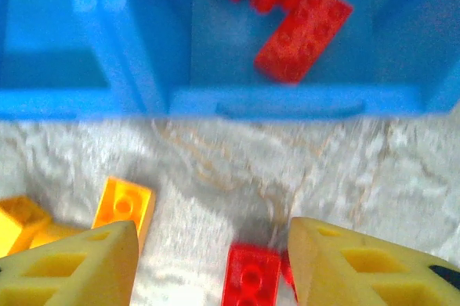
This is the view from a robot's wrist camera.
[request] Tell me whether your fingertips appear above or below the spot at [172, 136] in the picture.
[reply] Below.
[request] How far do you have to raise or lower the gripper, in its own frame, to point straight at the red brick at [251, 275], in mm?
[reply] Down by 91 mm.
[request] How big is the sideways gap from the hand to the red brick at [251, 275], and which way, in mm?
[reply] Right by 24 mm.
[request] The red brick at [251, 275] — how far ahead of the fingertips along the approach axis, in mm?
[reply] 56 mm.
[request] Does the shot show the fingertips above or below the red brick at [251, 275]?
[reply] Above.
